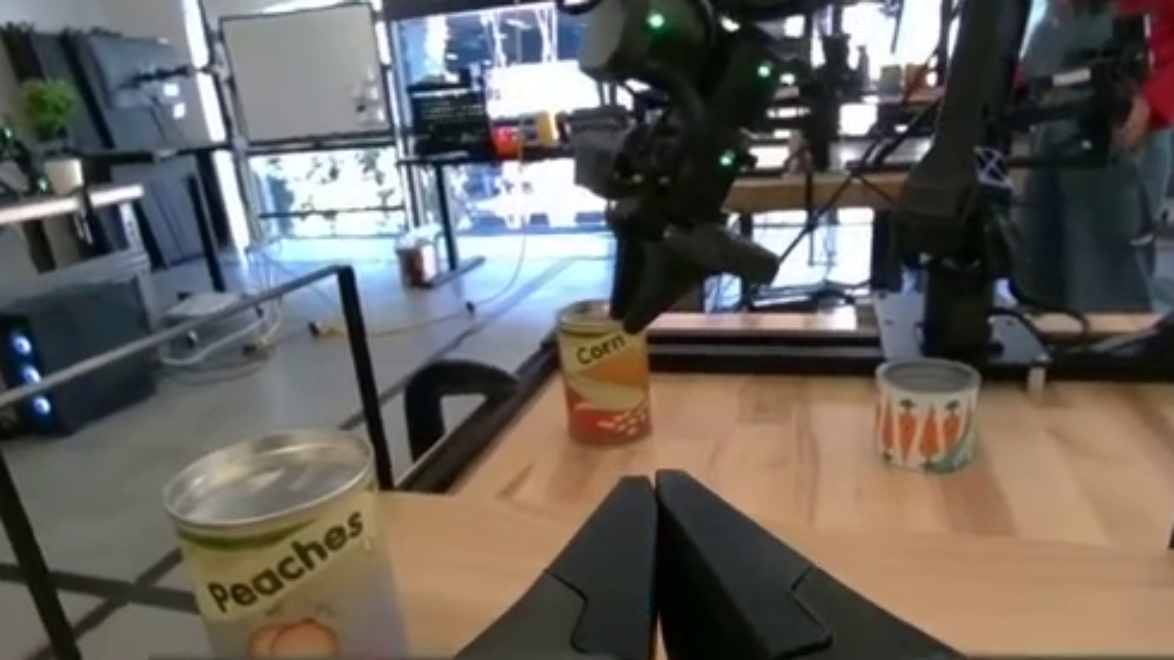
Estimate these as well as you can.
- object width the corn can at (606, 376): 6.4 centimetres
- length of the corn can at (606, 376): 10.6 centimetres
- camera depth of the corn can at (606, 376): 56.7 centimetres
